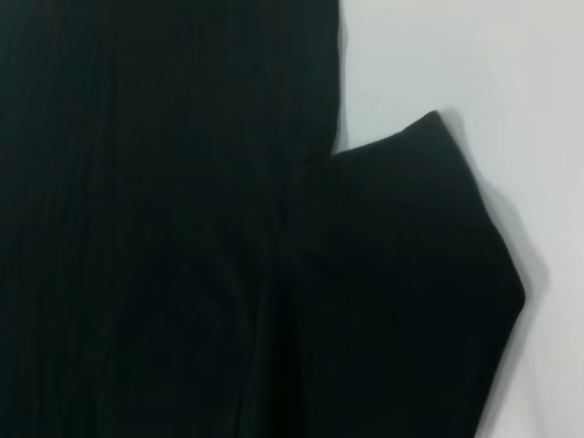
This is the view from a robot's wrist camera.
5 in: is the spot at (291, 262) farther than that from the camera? Yes.
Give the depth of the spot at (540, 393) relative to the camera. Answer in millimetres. 213 mm.
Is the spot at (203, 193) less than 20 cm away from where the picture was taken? No.
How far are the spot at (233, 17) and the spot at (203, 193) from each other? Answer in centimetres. 13.4 cm.
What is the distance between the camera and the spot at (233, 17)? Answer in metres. 0.395 m.
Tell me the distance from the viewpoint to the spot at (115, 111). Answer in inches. 17.7 in.
